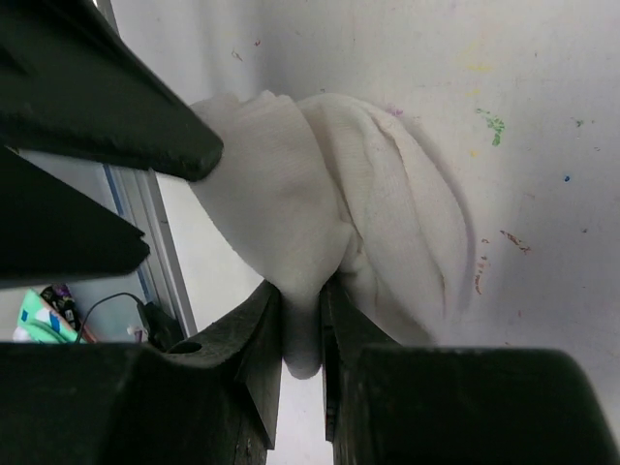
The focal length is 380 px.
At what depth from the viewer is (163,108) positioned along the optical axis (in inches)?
3.10

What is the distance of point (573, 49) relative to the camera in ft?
0.264

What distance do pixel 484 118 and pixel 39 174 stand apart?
0.122m

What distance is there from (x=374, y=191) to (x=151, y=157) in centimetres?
7.1

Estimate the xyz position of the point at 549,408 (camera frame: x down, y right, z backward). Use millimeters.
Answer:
(15, 19, -31)

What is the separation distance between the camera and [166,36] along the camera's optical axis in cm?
18.5

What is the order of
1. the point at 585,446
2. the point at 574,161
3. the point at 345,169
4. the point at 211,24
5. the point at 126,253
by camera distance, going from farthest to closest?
the point at 211,24 → the point at 345,169 → the point at 126,253 → the point at 574,161 → the point at 585,446

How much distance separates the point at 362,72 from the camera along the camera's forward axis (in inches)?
4.63

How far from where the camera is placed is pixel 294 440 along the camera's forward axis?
254 mm

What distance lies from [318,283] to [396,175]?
0.137ft

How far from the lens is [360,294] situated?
0.137 meters

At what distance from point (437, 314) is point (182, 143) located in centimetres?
9.6

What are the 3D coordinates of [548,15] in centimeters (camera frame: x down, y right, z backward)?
(-4.6, 5.0, -8.1)

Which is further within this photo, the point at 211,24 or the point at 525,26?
the point at 211,24

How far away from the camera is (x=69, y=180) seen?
0.393 m

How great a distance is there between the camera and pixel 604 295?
0.307 ft

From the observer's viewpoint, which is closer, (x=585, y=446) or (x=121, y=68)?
(x=585, y=446)

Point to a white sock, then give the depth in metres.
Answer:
(329, 213), 0.129 metres
